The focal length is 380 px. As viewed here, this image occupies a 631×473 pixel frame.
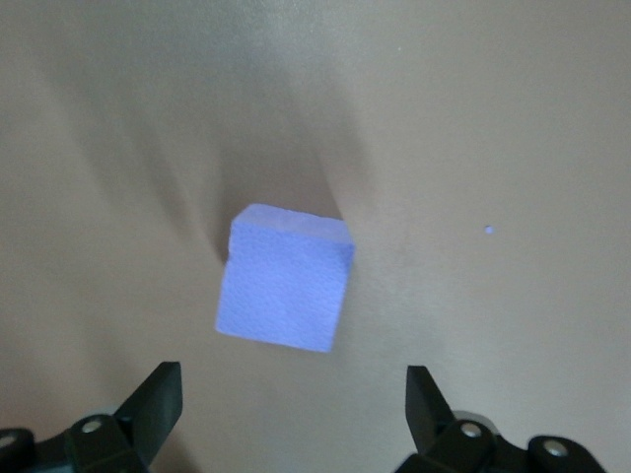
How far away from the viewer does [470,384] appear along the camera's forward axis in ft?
0.889

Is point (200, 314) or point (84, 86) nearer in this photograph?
point (84, 86)

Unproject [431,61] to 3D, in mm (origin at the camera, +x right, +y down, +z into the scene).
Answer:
(64, -102, 215)

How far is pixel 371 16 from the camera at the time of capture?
20.9 cm

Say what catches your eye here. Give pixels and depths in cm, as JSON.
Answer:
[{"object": "lone purple block", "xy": [285, 280], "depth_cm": 18.5}]

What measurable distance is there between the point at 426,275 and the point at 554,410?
148mm

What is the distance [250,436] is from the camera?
0.279m

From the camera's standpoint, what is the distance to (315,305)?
0.619ft

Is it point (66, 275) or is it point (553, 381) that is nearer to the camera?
point (66, 275)

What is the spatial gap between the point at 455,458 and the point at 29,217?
0.265 metres

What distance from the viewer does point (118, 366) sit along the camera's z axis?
263mm

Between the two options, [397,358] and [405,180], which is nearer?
[405,180]

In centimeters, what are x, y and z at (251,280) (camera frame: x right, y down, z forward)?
(-3.2, 1.9, 18.5)

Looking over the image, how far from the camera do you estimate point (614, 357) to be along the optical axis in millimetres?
267

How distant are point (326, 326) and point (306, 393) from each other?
103mm

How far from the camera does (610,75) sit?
219 mm

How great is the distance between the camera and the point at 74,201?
23.3 cm

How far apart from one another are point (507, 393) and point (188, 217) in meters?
0.253
